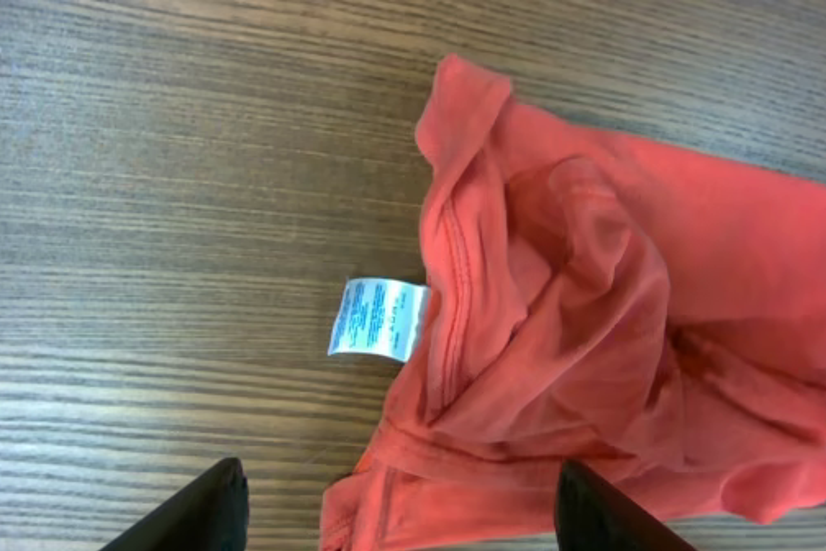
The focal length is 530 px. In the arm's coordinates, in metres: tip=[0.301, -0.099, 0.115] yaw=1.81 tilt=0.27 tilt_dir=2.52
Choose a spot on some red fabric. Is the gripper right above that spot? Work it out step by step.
Red fabric: at (687, 261)
Going straight down, the gripper lands at: (338, 293)
Error right in the picture ≈ 0.155 m
Error up in the picture ≈ 0.010 m
Picture right, in the arm's axes = (cos(yaw), sin(yaw)) = (cos(1.81), sin(1.81)) = (-0.237, 0.972)
Picture up, in the arm's axes = (-sin(yaw), cos(yaw)) = (-0.972, -0.237)
Move = error right · picture right + error up · picture up = 0.155 · (-0.237, 0.972) + 0.010 · (-0.972, -0.237) = (-0.046, 0.148) m
Target = tip + move = (0.301, -0.099) + (-0.046, 0.148) = (0.255, 0.049) m
Length of the move = √((-0.046)² + 0.148²) = 0.155 m
Lined up (within 0.02 m)? 0.155 ≥ 0.02, so no
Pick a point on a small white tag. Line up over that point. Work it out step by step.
Small white tag: at (384, 302)
Going straight down, the gripper lands at: (338, 293)
Error right in the picture ≈ 0.018 m
Error up in the picture ≈ -0.005 m
Picture right, in the arm's axes = (cos(yaw), sin(yaw)) = (cos(1.81), sin(1.81)) = (-0.237, 0.972)
Picture up, in the arm's axes = (-sin(yaw), cos(yaw)) = (-0.972, -0.237)
Move = error right · picture right + error up · picture up = 0.018 · (-0.237, 0.972) + (-0.005) · (-0.972, -0.237) = (0.001, 0.019) m
Target = tip + move = (0.301, -0.099) + (0.001, 0.019) = (0.302, -0.080) m
Length of the move = √(0.001² + 0.019²) = 0.019 m
Lined up before the move (within 0.02 m)? 0.019 < 0.02, so yes
